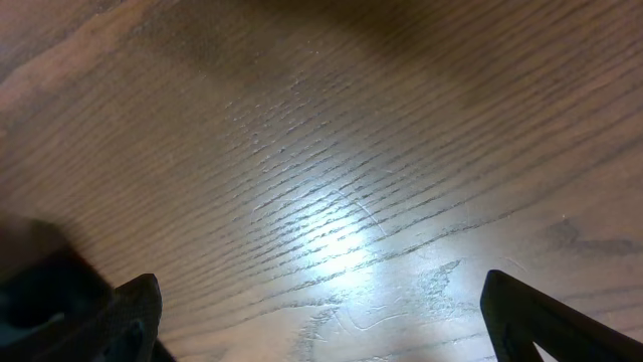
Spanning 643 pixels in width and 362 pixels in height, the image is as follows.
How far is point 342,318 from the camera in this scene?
20.1 centimetres

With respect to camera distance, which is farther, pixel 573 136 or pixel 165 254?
pixel 165 254

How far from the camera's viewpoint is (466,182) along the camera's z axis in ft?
0.535

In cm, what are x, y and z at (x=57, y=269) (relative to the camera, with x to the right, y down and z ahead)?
(-17.0, 5.9, 21.1)

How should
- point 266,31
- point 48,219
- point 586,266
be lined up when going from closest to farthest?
1. point 266,31
2. point 586,266
3. point 48,219

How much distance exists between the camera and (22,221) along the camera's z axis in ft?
0.655

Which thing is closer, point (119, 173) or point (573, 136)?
point (573, 136)

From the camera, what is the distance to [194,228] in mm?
189

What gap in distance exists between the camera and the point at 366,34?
0.144m

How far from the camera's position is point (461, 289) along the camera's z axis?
18.5 cm

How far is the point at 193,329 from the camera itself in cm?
21.7

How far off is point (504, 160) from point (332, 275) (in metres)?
0.110

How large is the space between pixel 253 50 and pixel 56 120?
11.6cm

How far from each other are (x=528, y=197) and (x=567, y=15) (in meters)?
0.082

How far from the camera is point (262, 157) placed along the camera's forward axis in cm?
16.9

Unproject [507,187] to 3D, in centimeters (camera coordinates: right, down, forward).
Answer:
(9.5, 0.4, 16.2)

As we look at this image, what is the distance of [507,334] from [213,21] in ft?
0.529

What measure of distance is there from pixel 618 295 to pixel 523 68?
138 millimetres

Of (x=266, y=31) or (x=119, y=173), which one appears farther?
(x=119, y=173)

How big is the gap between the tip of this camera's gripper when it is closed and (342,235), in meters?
0.087

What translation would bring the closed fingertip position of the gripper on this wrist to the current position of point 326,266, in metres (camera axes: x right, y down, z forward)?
(0.005, 0.016, 0.094)

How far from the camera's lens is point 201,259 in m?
0.196

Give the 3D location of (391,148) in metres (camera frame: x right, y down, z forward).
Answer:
(0.036, -0.015, 0.161)

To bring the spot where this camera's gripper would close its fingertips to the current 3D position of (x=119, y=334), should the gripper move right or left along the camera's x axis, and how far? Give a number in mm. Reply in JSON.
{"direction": "left", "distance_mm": 48}

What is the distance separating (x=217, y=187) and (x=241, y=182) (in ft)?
0.047

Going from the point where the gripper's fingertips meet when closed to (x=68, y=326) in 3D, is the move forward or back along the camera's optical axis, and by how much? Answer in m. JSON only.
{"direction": "back", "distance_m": 0.029}

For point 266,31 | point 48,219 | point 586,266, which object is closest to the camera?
point 266,31
